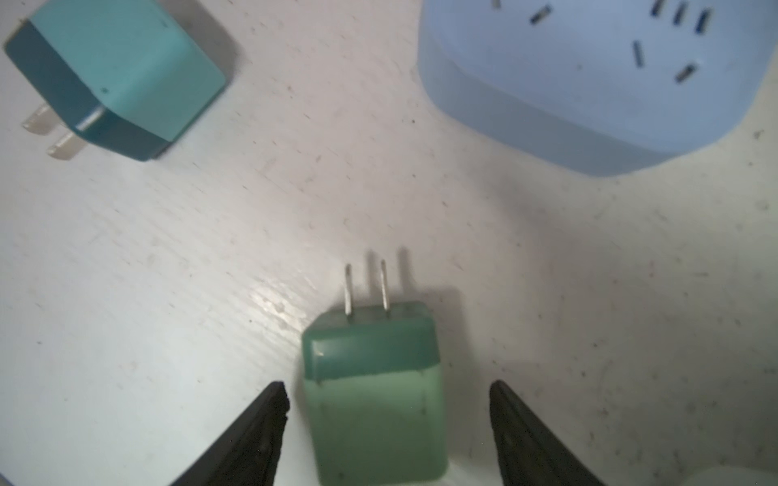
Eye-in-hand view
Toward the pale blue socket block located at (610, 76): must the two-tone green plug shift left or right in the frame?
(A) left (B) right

(B)

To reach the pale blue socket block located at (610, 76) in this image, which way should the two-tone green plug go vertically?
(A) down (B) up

(B)

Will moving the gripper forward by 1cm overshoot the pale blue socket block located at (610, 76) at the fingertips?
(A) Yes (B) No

(B)

